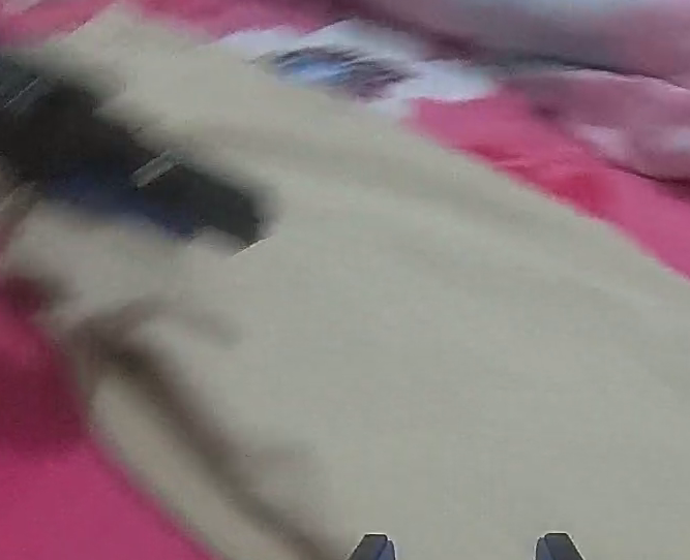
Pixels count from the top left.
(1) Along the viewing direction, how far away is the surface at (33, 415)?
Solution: Approximately 24.3 centimetres.
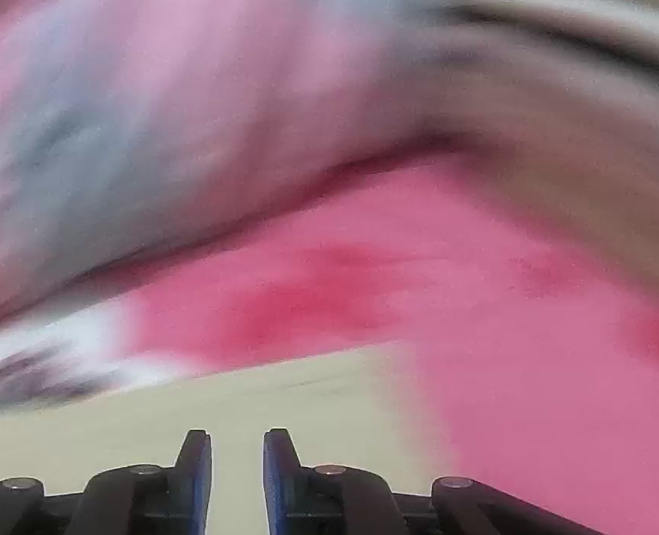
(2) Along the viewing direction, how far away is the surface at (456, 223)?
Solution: Approximately 37.2 centimetres.
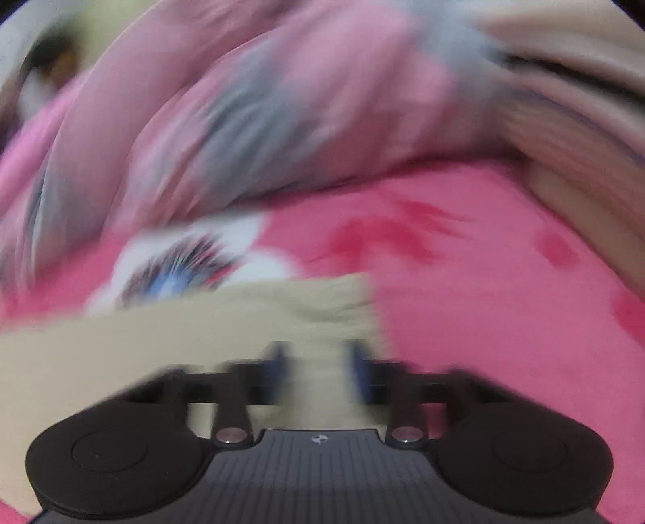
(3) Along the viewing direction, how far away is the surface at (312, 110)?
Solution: Approximately 25.3 centimetres.
